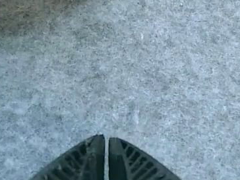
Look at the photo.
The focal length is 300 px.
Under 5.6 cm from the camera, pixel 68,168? Nope
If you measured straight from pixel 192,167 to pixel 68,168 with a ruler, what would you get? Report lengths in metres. 0.077 m
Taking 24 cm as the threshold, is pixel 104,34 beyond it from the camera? Nope
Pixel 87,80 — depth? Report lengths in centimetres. 17.2 cm
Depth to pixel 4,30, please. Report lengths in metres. 0.181 m
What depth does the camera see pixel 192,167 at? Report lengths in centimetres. 15.8 cm
